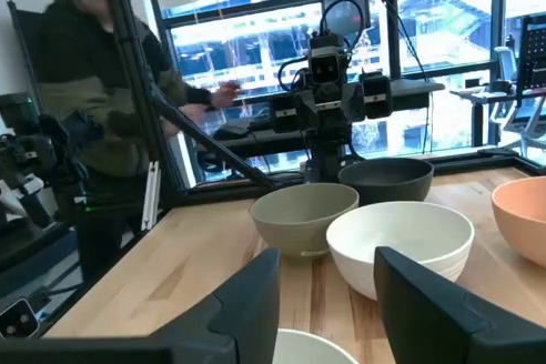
**Question:** Splitting the image down the middle and listing items per half, on which half's list, right or left, does the white bowl @ [420, 228] appear?
**Answer:** Right

**Question:** In a selfie-style mirrored version of this photo, is the white bowl @ [420, 228] on the right side?
**Answer:** No

**Question:** Want the black bowl @ [407, 186] closer to the image centre? Push it from which side, left or right?
**Answer:** Right

